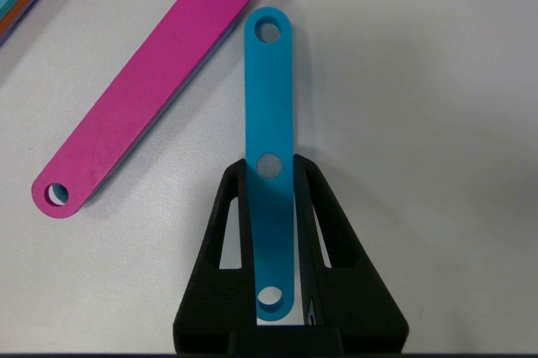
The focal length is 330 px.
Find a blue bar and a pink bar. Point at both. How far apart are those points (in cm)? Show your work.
Blue bar: pixel (269, 124), depth ≈ 12.5 cm
Pink bar: pixel (142, 104), depth ≈ 12.1 cm
Offset in the image plane ≈ 4.8 cm
Depth offset = 12.5 - 12.1 = 0.4 cm
Total distance = sqrt(offset in the image plane^2 + depth offset^2) = sqrt(4.8^2 + 0.4^2) = 4.8 cm
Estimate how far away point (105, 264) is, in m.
0.142
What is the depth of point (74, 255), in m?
0.142
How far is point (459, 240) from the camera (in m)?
0.141
